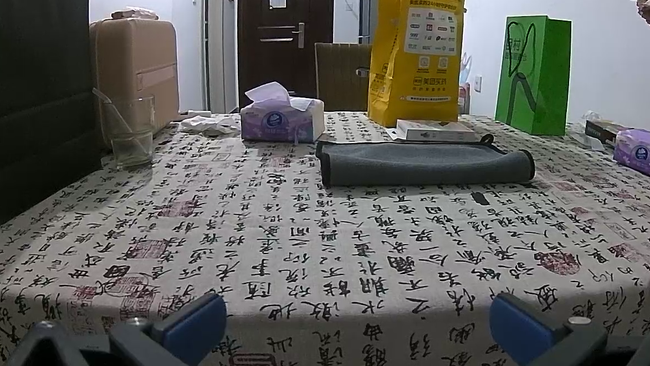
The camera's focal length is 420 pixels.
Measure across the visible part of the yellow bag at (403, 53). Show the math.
Actual size: about 19.3 cm
Opposite edges: (371, 51), (460, 57)
Apparent size = sqrt((460 - 371)^2 + (57 - 51)^2) = 89 px
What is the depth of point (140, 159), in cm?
57.4
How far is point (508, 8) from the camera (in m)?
1.767
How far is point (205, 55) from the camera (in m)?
3.743
